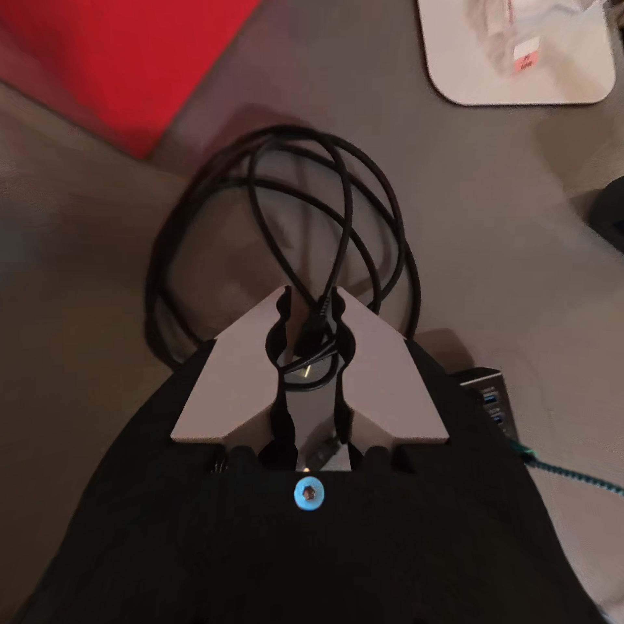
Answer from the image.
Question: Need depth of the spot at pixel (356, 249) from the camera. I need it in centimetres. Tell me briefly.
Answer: Roughly 18.8 cm from the viewpoint.

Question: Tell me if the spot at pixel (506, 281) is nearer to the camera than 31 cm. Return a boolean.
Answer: true

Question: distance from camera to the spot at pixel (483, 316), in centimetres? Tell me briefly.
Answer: About 19.6 cm.

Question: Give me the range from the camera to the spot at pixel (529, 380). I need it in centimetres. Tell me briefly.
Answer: I'd estimate 19.7 cm.

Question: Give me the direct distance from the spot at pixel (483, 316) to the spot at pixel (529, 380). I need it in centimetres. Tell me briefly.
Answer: It's about 6.0 cm.

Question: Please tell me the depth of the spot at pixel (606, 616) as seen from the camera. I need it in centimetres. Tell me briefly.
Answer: Looks like 19.1 cm.

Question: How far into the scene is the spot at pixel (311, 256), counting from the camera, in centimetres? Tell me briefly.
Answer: The spot at pixel (311, 256) sits about 18.3 cm away.

